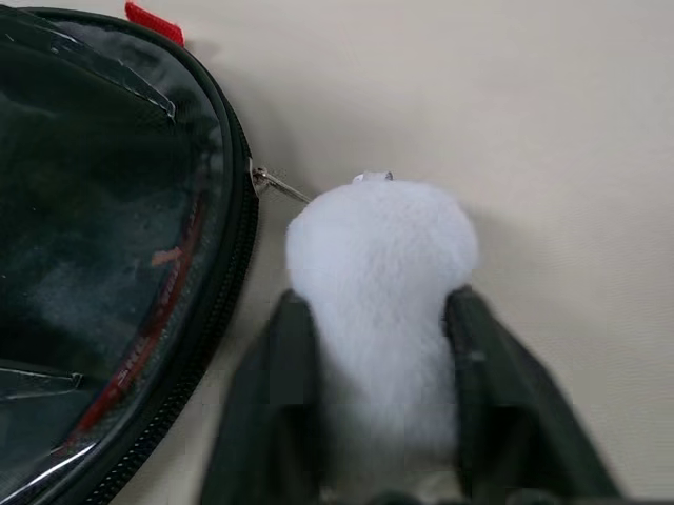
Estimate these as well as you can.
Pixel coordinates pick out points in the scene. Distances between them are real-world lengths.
[request] Pixel (349, 485) from pixel (141, 284), distance? Tell me briefly.
[reply] Just about 0.08 meters.
[request] Identify the one closer to the camera: pixel (349, 485) or pixel (143, 209). Tell me briefly.
[reply] I'd say pixel (349, 485).
[request] What is the distance between the camera and pixel (408, 461)? Tell me briefly.
[reply] Its depth is about 0.07 meters.
[request] I need the actual distance from pixel (408, 461) to pixel (143, 209), not the on-screen one. Tell me briefly.
[reply] About 0.10 meters, straight-line.
[request] So how far away from us is pixel (179, 320) in this picture? Tell me briefly.
[reply] Roughly 0.10 meters.
[request] Range to pixel (141, 284)? Tell me briefly.
[reply] Somewhere near 0.11 meters.
